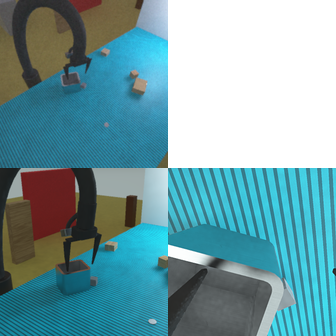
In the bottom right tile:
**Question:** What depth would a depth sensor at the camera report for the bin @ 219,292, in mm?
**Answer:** about 161 mm

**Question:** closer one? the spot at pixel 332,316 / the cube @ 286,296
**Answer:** the cube @ 286,296

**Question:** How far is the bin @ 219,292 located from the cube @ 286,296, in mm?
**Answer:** about 77 mm

